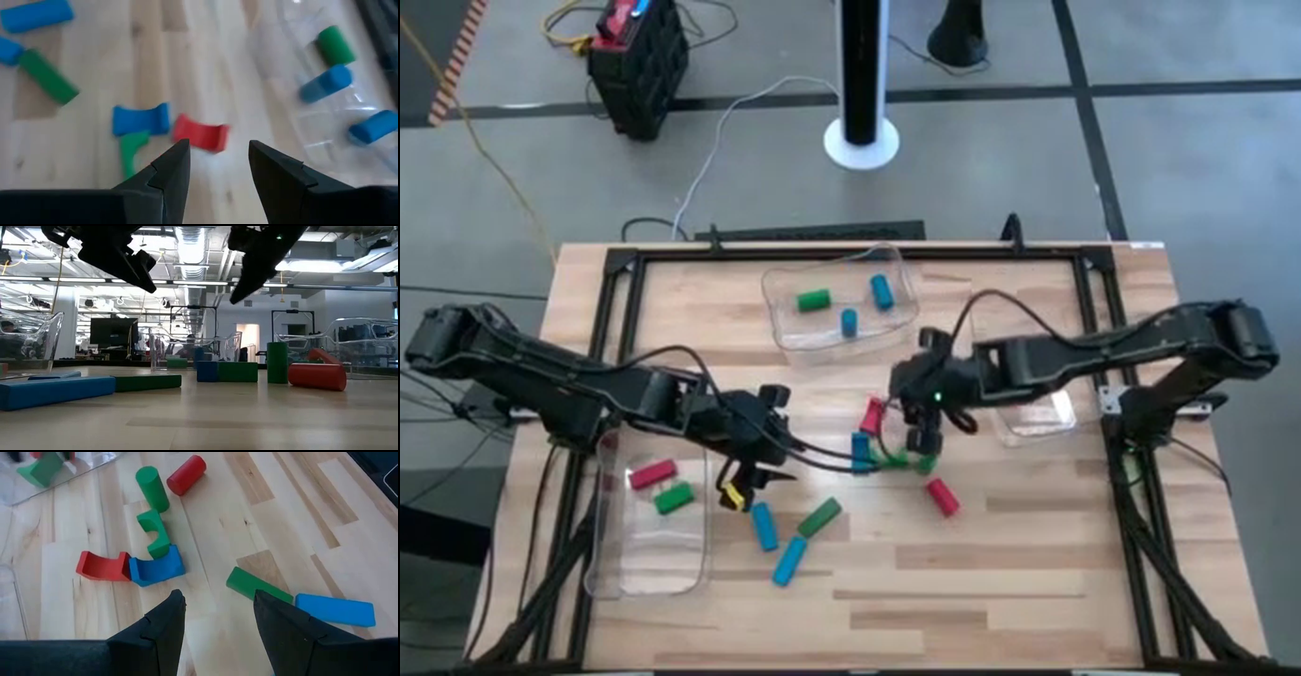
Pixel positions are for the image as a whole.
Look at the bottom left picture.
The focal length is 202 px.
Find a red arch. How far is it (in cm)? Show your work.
Position in the image: (101, 567)
Edge pixels: (77, 565), (128, 566)
Size in pixels = sqrt((128 - 77)**2 + (566 - 565)**2) = 51 px
Physical size ~ 6.4 cm
Distance = focal length * physical size / size in pixels = 202 * 6.4 / 51 = 25.3 cm
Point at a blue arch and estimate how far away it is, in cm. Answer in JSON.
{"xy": [157, 567], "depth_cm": 25.6}
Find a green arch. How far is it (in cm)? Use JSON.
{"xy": [161, 531], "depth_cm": 25.6}
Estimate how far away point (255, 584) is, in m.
0.233
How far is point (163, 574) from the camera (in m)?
0.254
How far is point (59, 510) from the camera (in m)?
0.325
